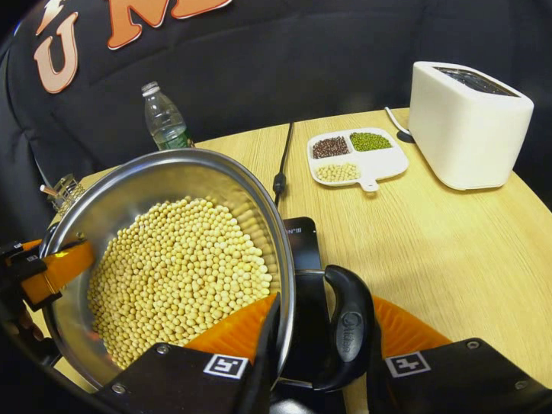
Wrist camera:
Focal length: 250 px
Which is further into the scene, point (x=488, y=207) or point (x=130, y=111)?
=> point (x=130, y=111)
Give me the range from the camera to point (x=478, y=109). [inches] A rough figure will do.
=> 7
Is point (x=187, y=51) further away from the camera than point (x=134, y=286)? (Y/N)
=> Y
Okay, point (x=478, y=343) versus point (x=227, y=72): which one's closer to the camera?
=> point (x=478, y=343)
